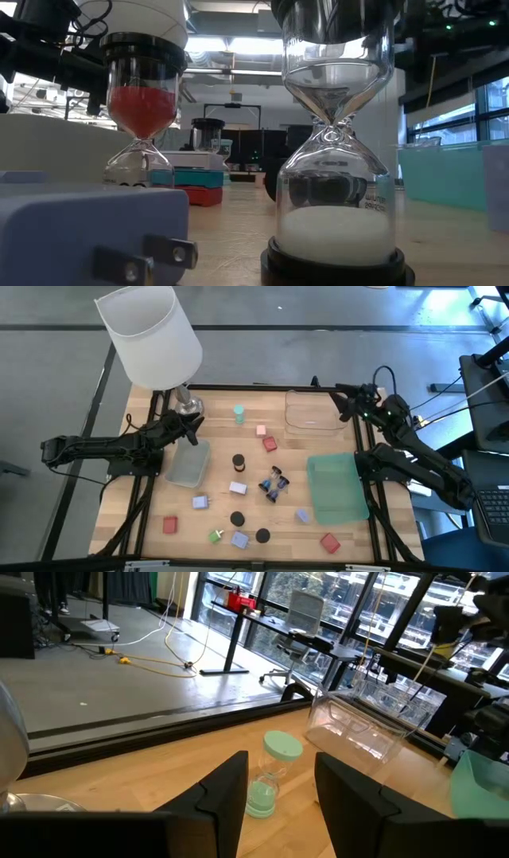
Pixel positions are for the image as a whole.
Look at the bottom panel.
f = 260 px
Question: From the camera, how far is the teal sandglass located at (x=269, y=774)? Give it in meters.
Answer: That's 0.288 m.

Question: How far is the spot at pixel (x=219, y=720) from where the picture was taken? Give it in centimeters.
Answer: It's roughly 44.8 cm from the lens.

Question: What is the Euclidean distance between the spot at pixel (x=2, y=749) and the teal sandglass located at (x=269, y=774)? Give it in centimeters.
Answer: That's roughly 21.9 cm.

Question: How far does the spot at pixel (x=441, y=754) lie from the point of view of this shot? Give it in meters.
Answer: 0.616 m.

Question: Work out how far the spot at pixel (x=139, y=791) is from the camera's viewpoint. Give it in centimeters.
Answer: I'd say 28.9 cm.

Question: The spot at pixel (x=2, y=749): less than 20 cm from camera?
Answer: yep

